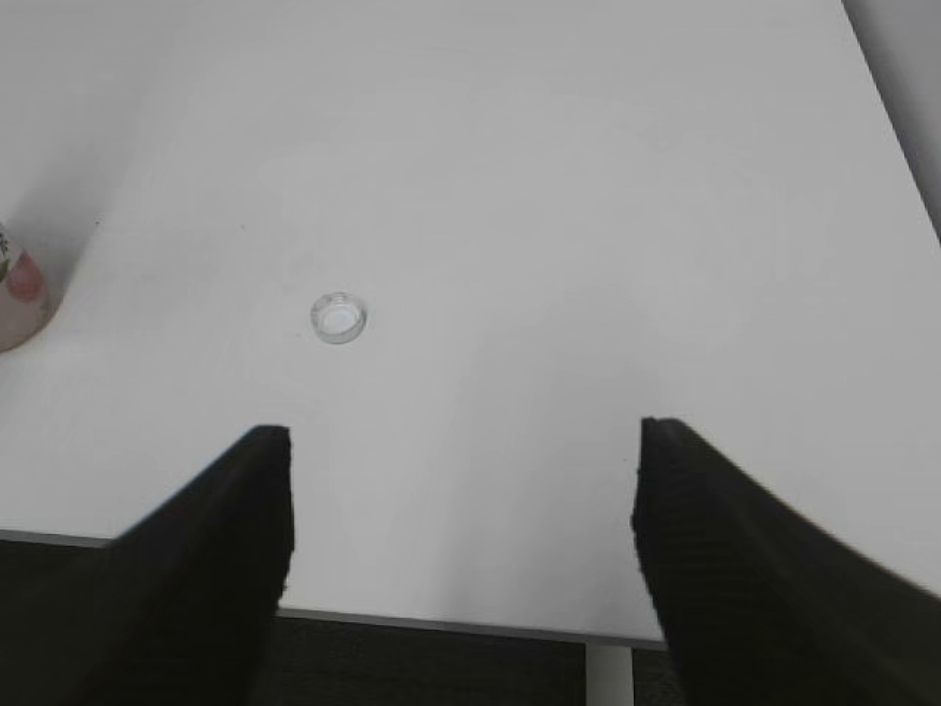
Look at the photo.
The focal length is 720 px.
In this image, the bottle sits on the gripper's left.
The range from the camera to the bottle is forty centimetres.
